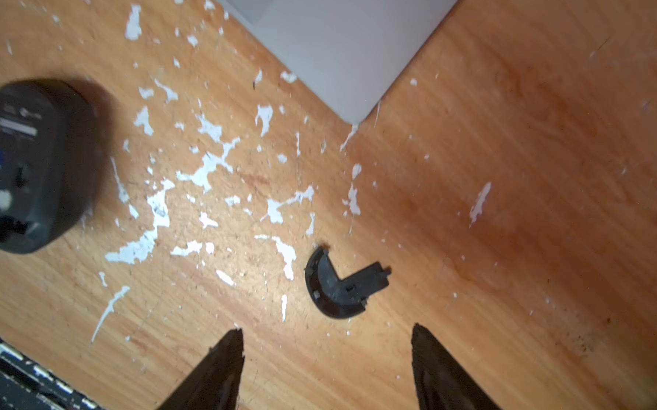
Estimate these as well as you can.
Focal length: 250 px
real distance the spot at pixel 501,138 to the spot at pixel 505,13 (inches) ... 2.9
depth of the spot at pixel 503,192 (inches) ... 7.0
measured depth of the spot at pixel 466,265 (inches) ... 7.2
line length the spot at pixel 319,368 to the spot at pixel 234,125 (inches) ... 7.0
